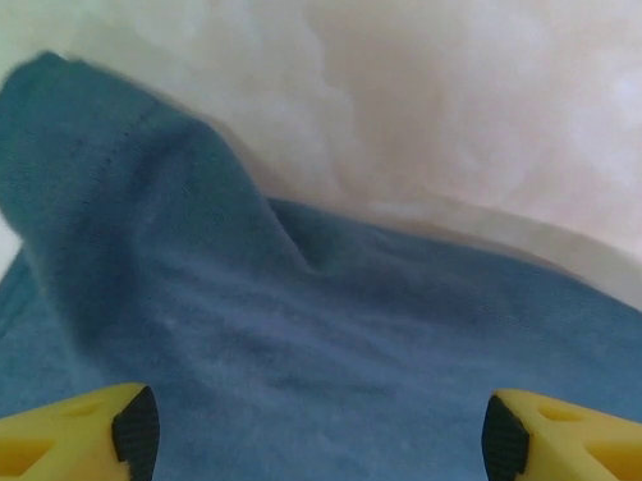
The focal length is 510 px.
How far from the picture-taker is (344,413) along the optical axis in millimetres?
134

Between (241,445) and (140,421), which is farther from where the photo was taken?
(241,445)

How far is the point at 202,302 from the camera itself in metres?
0.121

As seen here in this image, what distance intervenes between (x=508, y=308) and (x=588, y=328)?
0.070 feet

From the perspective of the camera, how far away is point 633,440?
72 mm

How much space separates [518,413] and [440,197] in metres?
0.062

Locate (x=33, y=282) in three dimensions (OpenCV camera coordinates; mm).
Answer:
(-70, 10, 122)

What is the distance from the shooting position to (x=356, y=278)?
0.121 m

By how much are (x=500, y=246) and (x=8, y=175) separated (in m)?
0.118

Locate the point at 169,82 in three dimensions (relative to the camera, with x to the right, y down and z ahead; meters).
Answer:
(-0.036, -0.038, 0.119)

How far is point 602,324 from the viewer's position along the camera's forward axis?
0.414ft

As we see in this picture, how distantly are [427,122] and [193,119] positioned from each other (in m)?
0.057

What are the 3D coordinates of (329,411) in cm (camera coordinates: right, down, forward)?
(0.2, 4.5, 13.3)

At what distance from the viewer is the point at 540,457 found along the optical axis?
74mm

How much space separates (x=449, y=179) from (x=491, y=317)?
1.43 inches

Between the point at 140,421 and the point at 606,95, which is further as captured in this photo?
the point at 606,95

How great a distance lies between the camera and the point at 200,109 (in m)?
0.121

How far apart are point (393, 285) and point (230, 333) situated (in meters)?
0.041

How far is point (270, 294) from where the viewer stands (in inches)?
4.79

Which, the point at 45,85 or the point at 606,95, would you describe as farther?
the point at 606,95

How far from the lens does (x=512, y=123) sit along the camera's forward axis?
126 millimetres
